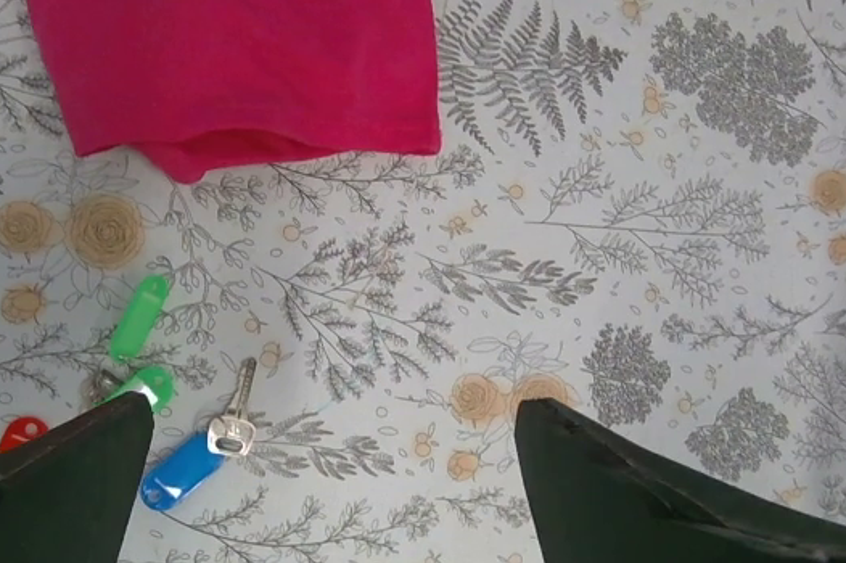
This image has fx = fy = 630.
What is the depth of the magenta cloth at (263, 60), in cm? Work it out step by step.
Real size ≈ 20.1 cm
Edge pixels: (44, 60), (435, 60)
Apparent size = 435 − 44 = 391 px
Depth = focal length × real size ÷ apparent size = 630 × 20.1 ÷ 391 = 32.4 cm
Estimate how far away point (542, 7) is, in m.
0.371
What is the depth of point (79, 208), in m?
0.321
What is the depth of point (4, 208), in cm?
31.4
